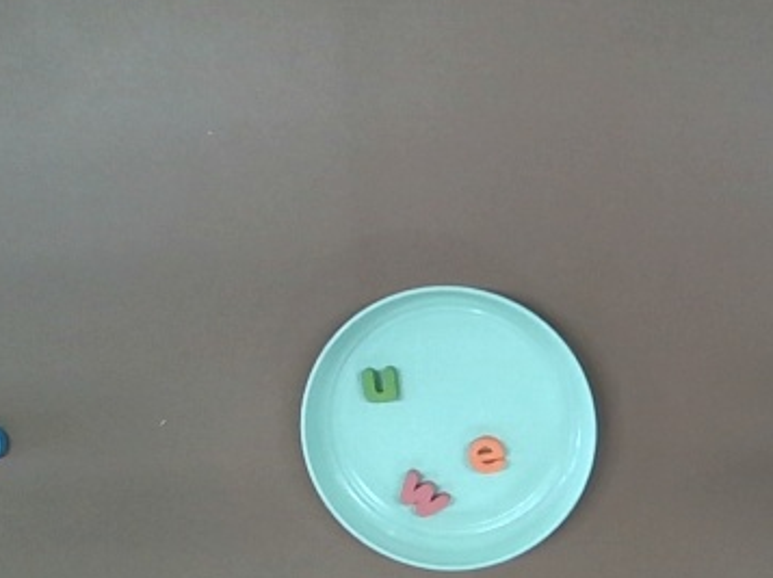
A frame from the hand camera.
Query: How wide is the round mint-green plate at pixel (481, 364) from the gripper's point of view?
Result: 0.198 m.
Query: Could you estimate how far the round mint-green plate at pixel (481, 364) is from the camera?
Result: 0.571 m.
